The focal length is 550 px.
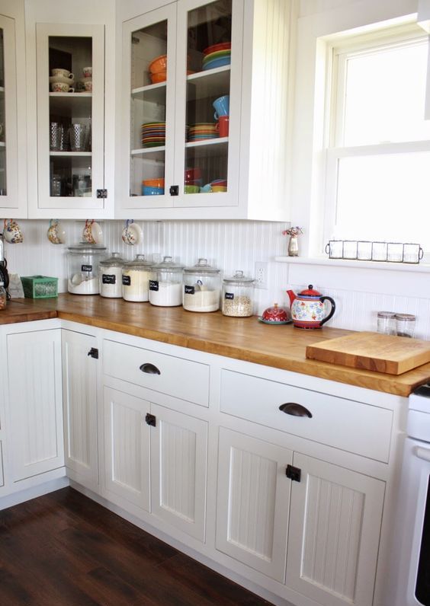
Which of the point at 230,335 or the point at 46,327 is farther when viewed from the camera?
the point at 46,327

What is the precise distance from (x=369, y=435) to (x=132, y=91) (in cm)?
197

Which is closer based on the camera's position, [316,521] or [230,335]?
[316,521]

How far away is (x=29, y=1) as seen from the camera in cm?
264

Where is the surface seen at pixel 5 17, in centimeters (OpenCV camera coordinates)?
(-99, -136, 259)

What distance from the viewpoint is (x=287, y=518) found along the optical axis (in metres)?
1.70

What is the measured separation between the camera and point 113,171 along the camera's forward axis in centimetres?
275

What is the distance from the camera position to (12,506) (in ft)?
8.13

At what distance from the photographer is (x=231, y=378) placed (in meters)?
1.83

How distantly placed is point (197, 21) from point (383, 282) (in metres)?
1.32

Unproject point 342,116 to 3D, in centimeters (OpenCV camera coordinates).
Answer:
(54, -79, 230)

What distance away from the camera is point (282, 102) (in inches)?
88.8

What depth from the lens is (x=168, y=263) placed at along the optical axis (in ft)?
8.99

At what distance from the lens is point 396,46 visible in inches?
82.7

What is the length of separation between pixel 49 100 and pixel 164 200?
846 millimetres

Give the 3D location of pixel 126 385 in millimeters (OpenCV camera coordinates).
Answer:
(-359, 337, 2223)

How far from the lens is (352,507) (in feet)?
5.05

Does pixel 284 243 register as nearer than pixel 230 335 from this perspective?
No

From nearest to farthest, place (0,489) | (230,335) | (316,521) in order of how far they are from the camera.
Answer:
(316,521) < (230,335) < (0,489)

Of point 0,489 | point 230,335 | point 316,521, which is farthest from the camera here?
point 0,489

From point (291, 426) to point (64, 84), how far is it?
2.07 m

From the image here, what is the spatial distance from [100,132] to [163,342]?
1.27m

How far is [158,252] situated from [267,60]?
3.90ft
